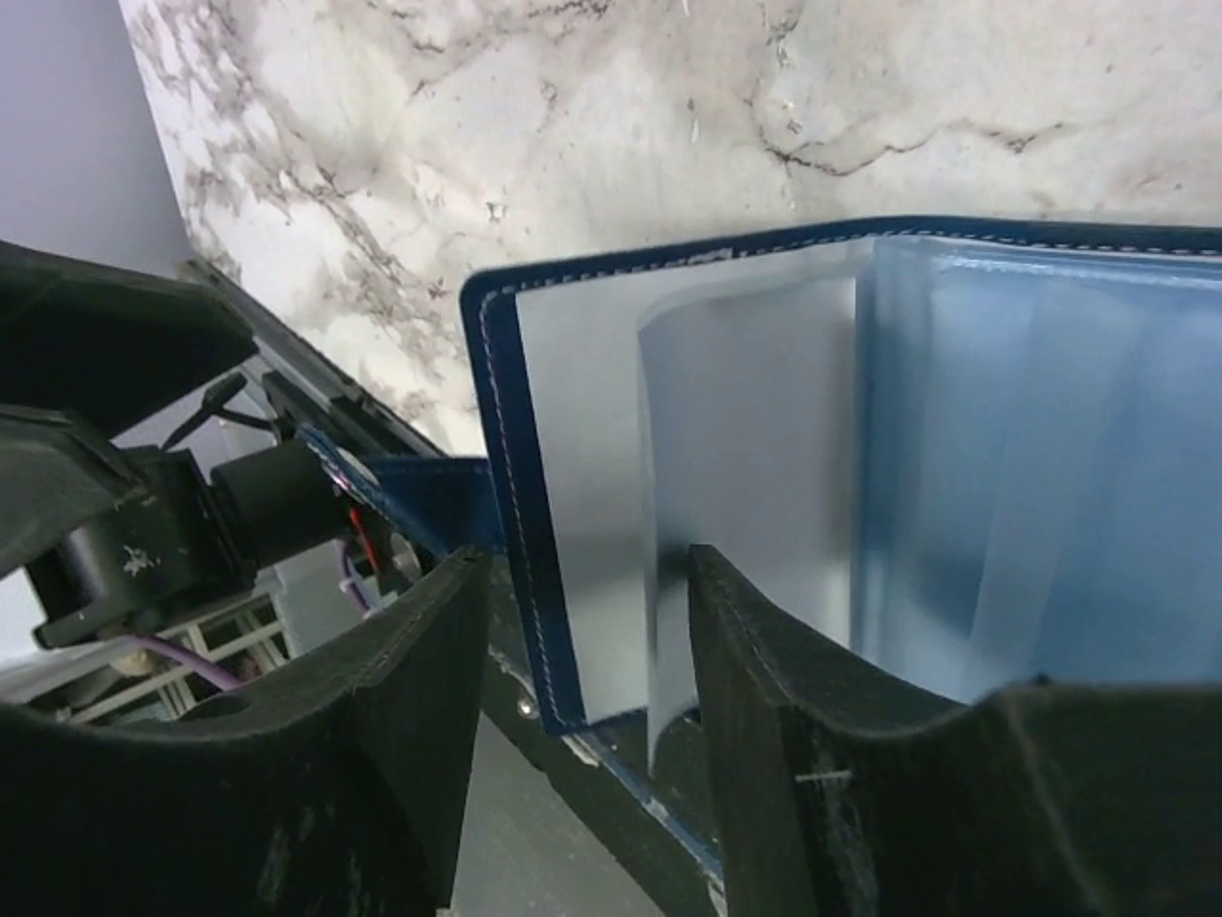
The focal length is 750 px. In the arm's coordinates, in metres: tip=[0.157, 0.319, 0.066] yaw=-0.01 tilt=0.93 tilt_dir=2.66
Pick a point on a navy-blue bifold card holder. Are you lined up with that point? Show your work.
Navy-blue bifold card holder: pixel (940, 425)
Spot straight below the gripper: (587, 562)
Gap right in the picture ≈ 0.040 m
Gap up in the picture ≈ 0.026 m
Picture right, in the arm's axes = (cos(yaw), sin(yaw)) = (cos(-0.01), sin(-0.01)) = (1.000, -0.010)
Picture up, in the arm's axes = (-sin(yaw), cos(yaw)) = (0.010, 1.000)
Move = gap right × picture right + gap up × picture up = 0.040 × (1.000, -0.010) + 0.026 × (0.010, 1.000) = (0.040, 0.026) m
Target = tip + move = (0.157, 0.319) + (0.040, 0.026) = (0.197, 0.345) m
Length of the move = √(0.040² + 0.026²) = 0.048 m
Lined up (within 0.02 m)? 0.048 ≥ 0.02, so no
